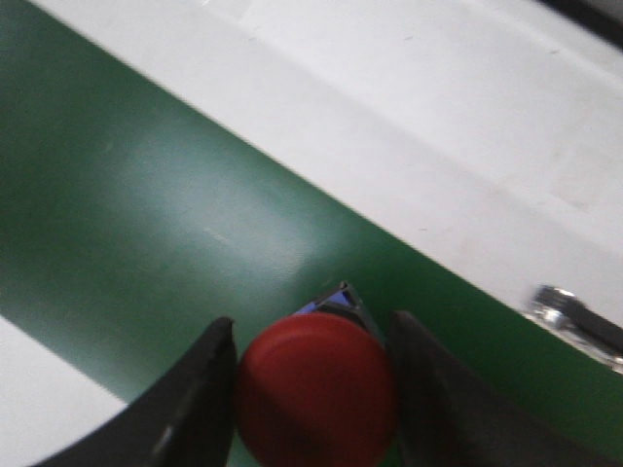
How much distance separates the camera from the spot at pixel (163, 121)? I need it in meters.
Approximately 0.262 meters

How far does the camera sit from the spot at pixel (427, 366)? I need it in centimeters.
Approximately 8.7 centimeters

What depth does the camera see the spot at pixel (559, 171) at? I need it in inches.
Approximately 12.7 inches

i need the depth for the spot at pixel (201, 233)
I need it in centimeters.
Approximately 25.6 centimeters

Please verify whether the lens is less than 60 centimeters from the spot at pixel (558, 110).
Yes

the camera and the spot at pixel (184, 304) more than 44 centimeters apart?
No

